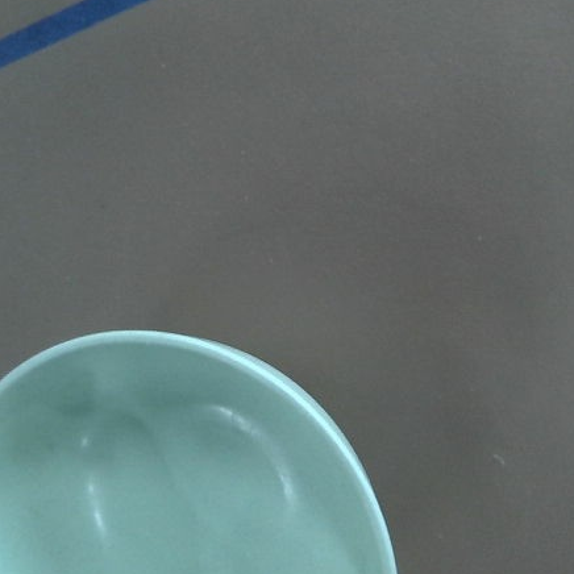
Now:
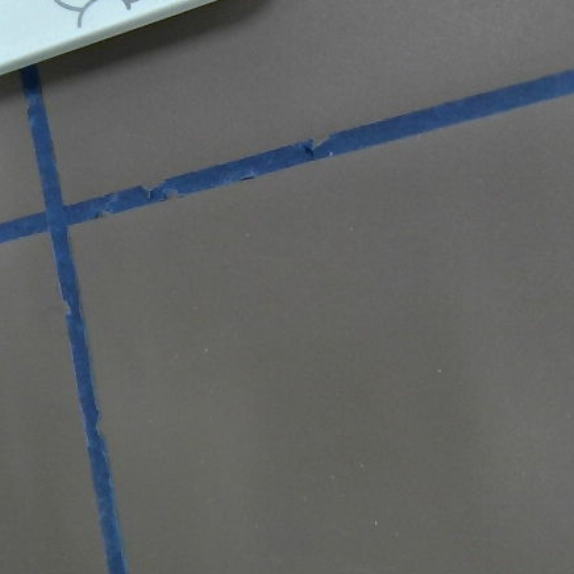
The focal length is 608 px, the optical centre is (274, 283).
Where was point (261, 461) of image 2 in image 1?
out of view
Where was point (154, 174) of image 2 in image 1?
out of view
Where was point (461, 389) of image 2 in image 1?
out of view
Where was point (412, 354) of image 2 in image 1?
out of view
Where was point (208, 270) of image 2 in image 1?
out of view
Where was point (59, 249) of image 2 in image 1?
out of view
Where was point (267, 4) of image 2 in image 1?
out of view
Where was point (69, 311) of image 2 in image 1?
out of view
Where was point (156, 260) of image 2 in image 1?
out of view
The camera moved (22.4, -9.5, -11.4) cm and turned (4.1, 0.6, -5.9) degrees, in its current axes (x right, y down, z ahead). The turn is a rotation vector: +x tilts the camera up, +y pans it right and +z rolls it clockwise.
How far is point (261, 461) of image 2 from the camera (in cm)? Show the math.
Same point in image 1: out of view, so can't triangulate
Depth ≈ 27.5 cm
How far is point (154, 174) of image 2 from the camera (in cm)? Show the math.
Same point in image 1: out of view, so can't triangulate
Depth ≈ 29.0 cm
